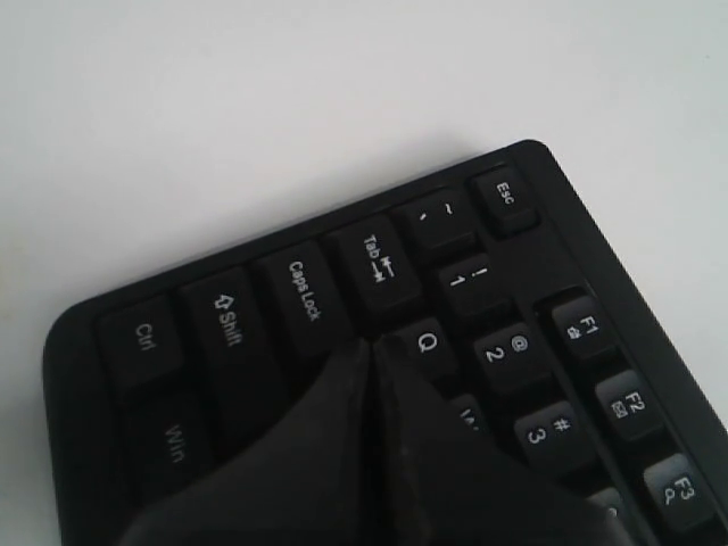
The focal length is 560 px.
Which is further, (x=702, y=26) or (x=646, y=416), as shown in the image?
(x=702, y=26)

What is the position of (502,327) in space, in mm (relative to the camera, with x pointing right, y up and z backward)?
(33, -18, -132)

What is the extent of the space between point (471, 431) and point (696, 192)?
134mm

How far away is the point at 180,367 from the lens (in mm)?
127

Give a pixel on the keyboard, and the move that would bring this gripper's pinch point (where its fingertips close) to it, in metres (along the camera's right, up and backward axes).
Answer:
(228, 329), offset (-0.033, 0.015, -0.010)

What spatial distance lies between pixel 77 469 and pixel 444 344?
0.085 metres

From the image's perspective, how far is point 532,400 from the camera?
0.126 metres

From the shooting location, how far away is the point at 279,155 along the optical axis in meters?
0.172

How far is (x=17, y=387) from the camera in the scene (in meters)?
0.143

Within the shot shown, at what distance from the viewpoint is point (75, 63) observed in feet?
0.598

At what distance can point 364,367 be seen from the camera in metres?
0.099

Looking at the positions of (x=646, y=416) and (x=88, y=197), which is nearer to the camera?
(x=646, y=416)

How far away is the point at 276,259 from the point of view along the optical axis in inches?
5.41

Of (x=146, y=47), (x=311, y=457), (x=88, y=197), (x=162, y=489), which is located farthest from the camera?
(x=146, y=47)

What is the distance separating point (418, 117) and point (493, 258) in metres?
0.061

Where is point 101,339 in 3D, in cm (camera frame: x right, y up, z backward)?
(-6.1, -2.1, -13.1)

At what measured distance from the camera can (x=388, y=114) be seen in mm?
180

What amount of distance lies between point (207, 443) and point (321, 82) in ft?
0.382
